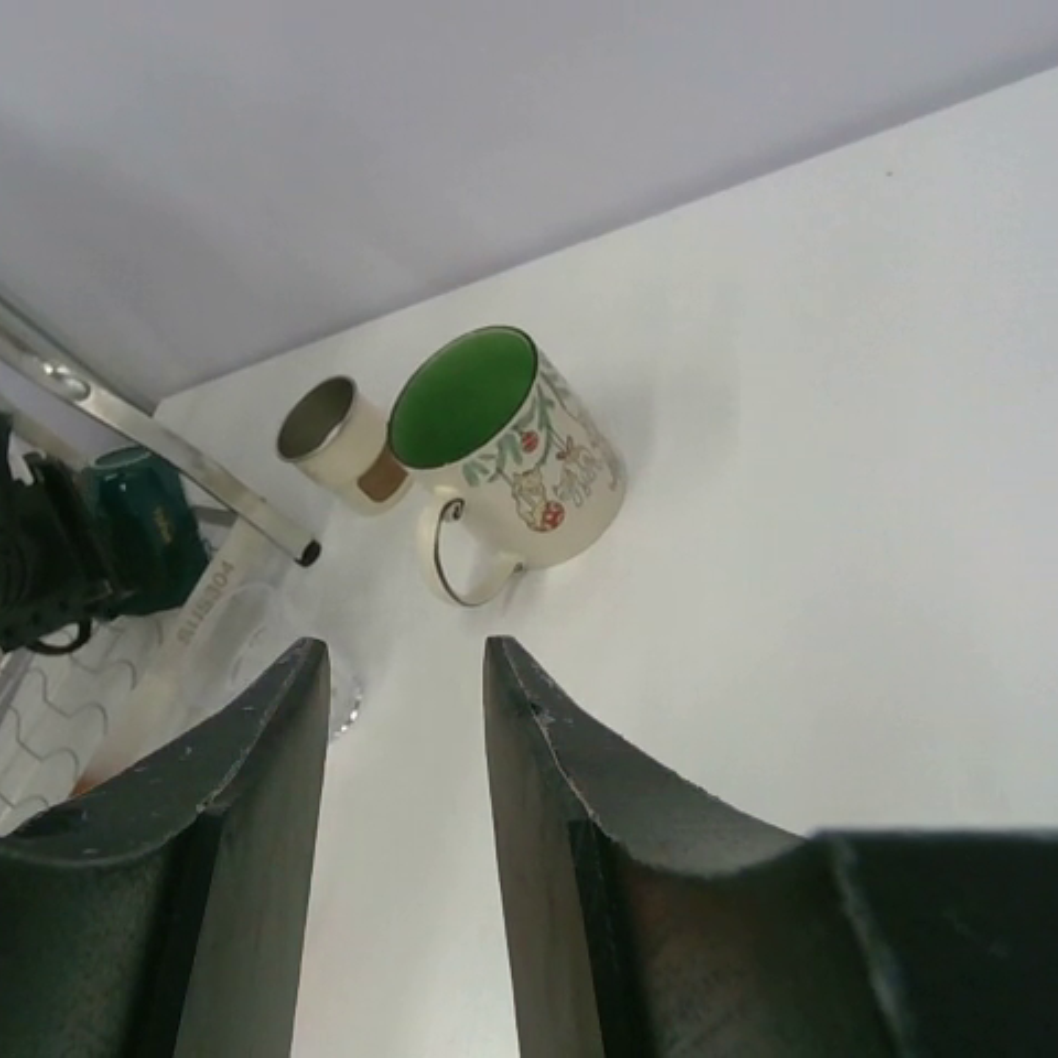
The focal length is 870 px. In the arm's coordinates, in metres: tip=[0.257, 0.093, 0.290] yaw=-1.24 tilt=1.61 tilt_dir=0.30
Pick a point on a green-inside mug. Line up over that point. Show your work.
Green-inside mug: at (536, 474)
Going straight down, the gripper lands at: (840, 1006)
Error right in the picture ≈ -0.057 m
Error up in the picture ≈ 0.254 m
Picture right, in the arm's axes = (cos(yaw), sin(yaw)) = (cos(-1.24), sin(-1.24)) = (0.325, -0.946)
Picture up, in the arm's axes = (-sin(yaw), cos(yaw)) = (0.946, 0.325)
Move = error right × picture right + error up × picture up = -0.057 × (0.325, -0.946) + 0.254 × (0.946, 0.325) = (0.222, 0.136) m
Target = tip + move = (0.257, 0.093) + (0.222, 0.136) = (0.479, 0.229) m
Length of the move = √(0.222² + 0.136²) = 0.260 m
Lined up to begin with (within 0.02 m)? 0.260 ≥ 0.02, so no
